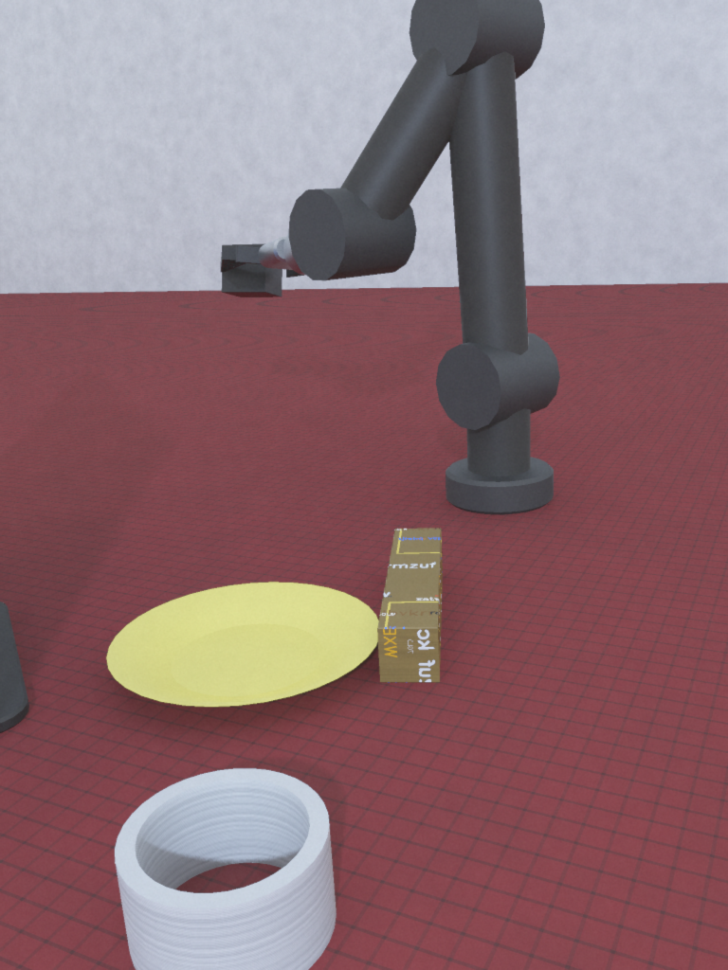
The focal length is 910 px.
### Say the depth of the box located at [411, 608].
About 0.625 meters.

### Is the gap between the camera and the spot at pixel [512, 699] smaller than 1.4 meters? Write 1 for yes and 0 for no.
1

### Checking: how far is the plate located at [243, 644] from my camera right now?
About 0.669 meters.

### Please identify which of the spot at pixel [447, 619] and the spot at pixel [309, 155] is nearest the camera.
The spot at pixel [447, 619].

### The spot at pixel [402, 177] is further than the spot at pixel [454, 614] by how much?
About 0.156 meters.

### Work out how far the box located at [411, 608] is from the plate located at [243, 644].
About 0.133 meters.

